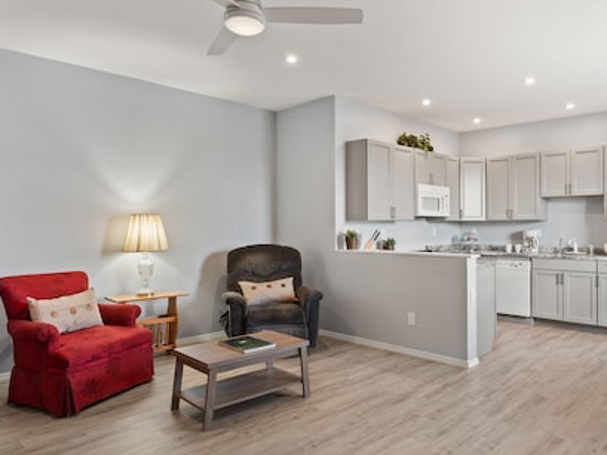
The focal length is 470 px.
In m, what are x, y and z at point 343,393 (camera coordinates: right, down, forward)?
(0.32, 1.29, 3.60)

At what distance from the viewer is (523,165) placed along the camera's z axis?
626 centimetres

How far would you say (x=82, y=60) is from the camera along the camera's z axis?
4.41 metres

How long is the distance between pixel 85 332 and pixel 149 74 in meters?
2.52

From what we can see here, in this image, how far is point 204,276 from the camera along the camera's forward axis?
541 centimetres

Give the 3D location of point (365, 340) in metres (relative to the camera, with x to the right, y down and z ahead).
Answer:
(0.69, 1.23, 5.04)

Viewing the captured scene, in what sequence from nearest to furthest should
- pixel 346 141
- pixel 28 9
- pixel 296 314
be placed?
pixel 28 9 → pixel 296 314 → pixel 346 141

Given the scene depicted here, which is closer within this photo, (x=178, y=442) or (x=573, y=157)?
(x=178, y=442)

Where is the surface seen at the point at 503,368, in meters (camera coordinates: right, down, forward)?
(1.82, 1.27, 4.06)

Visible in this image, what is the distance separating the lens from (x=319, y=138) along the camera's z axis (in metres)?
5.52

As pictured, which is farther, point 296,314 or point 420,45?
point 296,314

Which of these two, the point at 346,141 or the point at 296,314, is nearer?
the point at 296,314

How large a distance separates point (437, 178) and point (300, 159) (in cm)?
193

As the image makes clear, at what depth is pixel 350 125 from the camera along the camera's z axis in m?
5.51

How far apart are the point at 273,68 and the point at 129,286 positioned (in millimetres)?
2564

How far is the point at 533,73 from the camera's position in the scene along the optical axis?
4369mm

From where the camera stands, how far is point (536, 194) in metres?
6.13

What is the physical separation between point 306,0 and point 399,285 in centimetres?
278

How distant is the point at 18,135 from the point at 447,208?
4.91 m

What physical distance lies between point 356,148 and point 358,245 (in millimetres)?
1105

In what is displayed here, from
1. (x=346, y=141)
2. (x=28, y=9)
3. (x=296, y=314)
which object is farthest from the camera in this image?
(x=346, y=141)

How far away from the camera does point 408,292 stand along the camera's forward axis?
4612 mm

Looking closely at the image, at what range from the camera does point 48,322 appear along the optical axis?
366 cm
